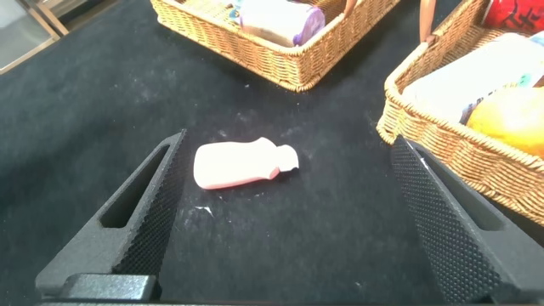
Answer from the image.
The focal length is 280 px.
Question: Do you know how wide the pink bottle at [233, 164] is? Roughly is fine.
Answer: 5 centimetres.

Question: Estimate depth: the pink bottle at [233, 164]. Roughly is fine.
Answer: 31 centimetres.

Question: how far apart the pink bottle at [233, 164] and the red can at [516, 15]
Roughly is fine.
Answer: 38 centimetres.

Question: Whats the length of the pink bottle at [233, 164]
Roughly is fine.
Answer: 12 centimetres.

